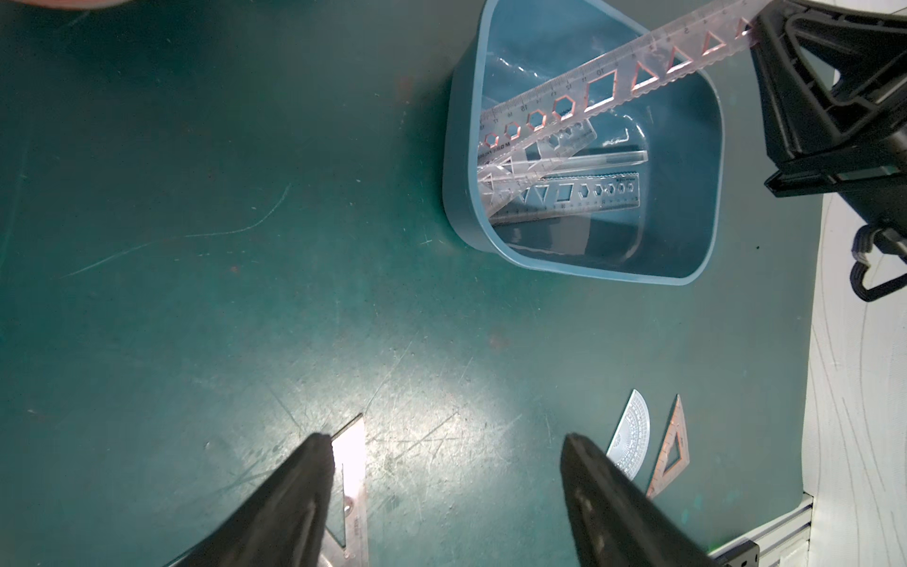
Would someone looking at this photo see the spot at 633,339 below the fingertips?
no
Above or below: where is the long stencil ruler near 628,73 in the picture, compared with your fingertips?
above
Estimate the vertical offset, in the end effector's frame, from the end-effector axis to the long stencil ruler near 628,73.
up by 4.1 inches
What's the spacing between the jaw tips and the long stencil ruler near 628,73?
8.5 inches
